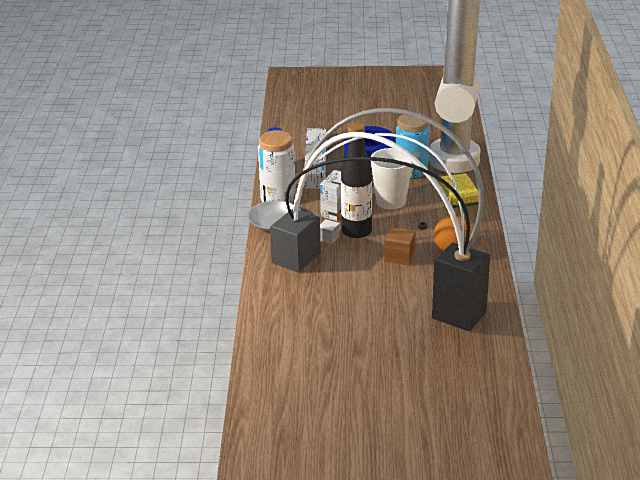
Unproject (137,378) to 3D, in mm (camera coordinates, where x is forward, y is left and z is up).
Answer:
(3088, 462, -351)

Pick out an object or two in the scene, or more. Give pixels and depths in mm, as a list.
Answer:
- sponge (464, 189): 2483 mm
- box (331, 196): 2412 mm

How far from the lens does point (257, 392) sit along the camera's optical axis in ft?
6.57

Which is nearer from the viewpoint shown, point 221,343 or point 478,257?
point 478,257

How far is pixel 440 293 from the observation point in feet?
6.95

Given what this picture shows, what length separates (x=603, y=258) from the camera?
246.0 centimetres

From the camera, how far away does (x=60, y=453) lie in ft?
9.39

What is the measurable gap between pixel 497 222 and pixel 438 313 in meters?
0.35

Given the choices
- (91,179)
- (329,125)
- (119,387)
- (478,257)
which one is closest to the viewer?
(478,257)

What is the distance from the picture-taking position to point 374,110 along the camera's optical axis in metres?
2.14

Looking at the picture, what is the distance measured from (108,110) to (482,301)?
8.212 feet

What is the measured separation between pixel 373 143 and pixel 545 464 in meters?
1.02

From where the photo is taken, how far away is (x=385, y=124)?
2.78m

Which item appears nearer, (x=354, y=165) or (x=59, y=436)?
(x=354, y=165)

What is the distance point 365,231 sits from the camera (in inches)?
93.78

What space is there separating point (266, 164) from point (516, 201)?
151.9cm

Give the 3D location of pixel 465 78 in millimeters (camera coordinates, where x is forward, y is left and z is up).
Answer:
(2488, -297, 330)

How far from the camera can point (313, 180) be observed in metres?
2.53
